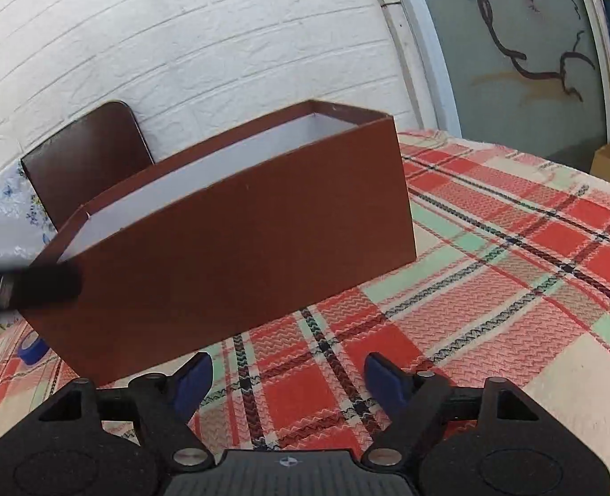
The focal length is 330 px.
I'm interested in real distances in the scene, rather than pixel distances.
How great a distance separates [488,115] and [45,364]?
0.880 m

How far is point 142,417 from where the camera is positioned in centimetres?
6.4

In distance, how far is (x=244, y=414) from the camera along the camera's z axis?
151mm

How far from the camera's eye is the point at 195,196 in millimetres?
167

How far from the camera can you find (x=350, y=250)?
209 millimetres

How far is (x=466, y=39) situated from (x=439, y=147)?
14.96 inches

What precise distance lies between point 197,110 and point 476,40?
588 millimetres

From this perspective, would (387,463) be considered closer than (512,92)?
Yes

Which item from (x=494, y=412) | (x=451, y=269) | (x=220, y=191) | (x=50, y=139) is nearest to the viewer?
(x=494, y=412)

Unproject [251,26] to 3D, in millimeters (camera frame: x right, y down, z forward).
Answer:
(-82, -365, 449)

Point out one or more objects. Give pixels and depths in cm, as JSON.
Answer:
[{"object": "blue tape roll", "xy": [33, 349], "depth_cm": 27.8}, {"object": "box", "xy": [241, 252], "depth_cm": 19.0}]

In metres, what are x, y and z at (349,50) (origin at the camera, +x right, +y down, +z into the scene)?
(0.081, -0.351, 0.510)

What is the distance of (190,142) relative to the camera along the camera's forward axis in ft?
1.610

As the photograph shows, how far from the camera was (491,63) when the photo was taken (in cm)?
56.7

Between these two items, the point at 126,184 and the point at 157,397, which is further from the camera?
the point at 126,184

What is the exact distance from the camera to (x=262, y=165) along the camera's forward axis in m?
0.170

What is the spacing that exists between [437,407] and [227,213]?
0.466 feet

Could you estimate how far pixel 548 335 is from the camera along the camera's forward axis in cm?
12.4
